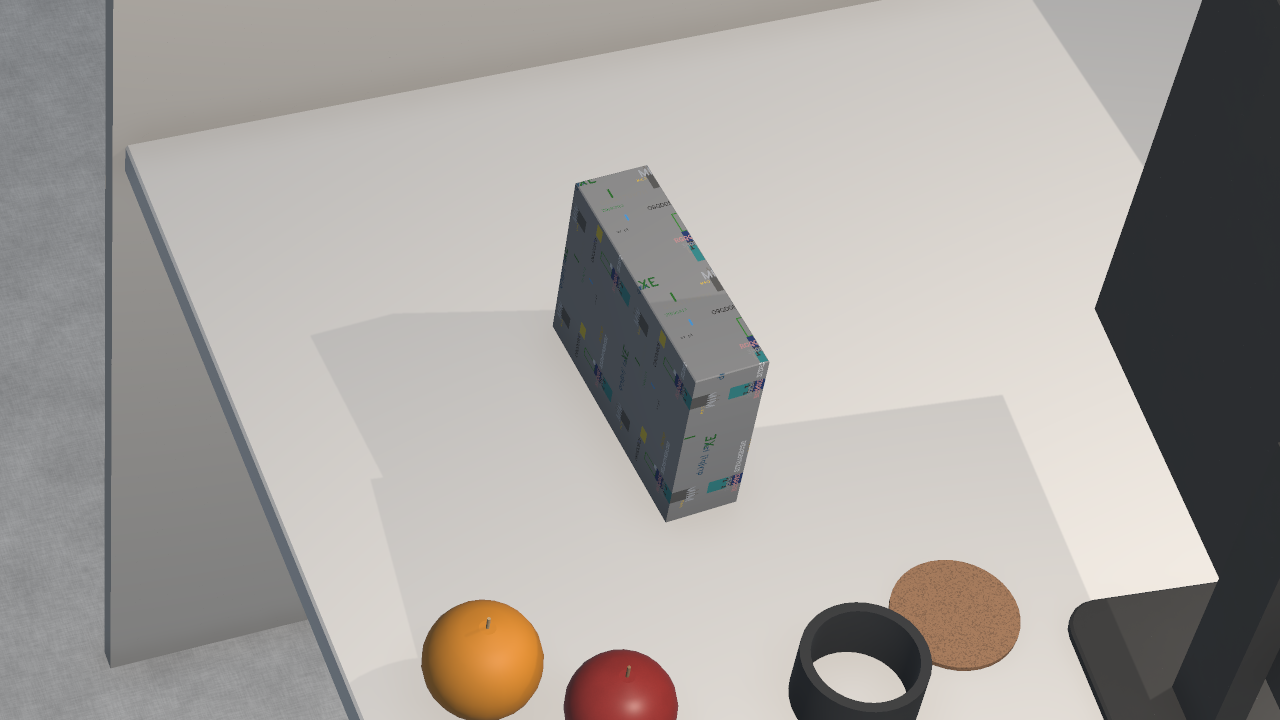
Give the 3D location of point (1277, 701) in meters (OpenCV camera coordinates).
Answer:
(0.425, 0.228, 2.153)

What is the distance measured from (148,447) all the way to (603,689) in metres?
0.77

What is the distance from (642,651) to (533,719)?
97 millimetres

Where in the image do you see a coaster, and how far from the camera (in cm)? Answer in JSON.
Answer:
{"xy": [958, 613], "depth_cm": 227.7}

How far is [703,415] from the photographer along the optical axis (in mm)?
2220

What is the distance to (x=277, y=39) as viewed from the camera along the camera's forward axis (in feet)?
8.05

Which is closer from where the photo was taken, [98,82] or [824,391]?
[824,391]

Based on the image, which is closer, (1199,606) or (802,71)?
(1199,606)

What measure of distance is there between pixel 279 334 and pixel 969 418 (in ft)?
1.69

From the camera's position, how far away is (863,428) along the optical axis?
2.38 metres

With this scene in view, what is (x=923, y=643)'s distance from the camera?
7.219 ft

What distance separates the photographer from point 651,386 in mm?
2260

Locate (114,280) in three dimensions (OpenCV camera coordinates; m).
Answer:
(-0.422, -0.064, 2.588)

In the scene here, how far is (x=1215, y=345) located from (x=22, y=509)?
4.431ft

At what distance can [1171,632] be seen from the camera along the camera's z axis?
2282 millimetres

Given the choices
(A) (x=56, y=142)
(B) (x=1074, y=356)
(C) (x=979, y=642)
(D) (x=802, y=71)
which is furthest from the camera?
(A) (x=56, y=142)

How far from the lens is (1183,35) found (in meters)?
2.71

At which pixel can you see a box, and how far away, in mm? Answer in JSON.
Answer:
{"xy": [658, 343], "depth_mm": 2228}

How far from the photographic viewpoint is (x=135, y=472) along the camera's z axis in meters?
2.78
